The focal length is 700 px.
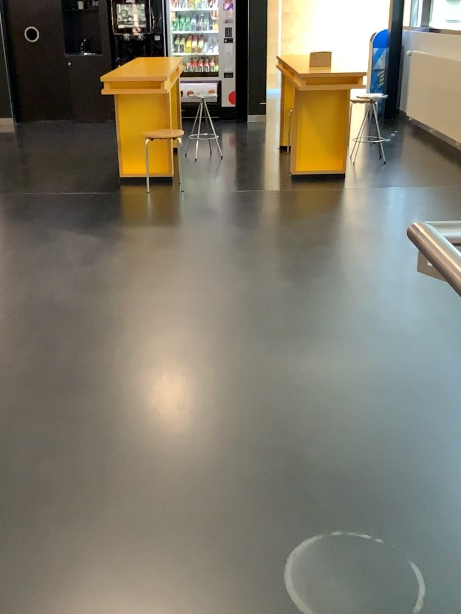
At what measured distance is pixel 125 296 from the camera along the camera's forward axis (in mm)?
3555

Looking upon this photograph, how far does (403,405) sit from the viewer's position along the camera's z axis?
2.56 m

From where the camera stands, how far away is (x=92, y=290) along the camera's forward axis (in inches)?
143

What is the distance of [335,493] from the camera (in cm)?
210

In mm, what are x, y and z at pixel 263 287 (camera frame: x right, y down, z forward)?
(171, -104, 3675)

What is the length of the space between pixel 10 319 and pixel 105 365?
2.32ft

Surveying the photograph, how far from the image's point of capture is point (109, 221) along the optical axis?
15.8 ft

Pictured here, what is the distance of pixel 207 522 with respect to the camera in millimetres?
1978

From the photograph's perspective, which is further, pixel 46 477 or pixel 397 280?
pixel 397 280

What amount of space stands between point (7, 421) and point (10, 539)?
0.63 meters

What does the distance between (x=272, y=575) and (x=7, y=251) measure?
3.03 metres

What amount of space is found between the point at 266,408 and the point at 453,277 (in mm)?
1631

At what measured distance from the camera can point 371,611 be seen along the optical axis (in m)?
1.69

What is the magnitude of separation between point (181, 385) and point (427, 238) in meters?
1.69

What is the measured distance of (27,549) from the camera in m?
1.88

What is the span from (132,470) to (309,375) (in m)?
0.88

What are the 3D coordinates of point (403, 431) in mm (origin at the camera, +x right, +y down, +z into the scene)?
(588, 421, 2404)

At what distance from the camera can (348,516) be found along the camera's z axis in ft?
6.58

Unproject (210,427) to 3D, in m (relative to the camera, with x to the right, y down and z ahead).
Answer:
(-0.07, 0.42, 2.44)
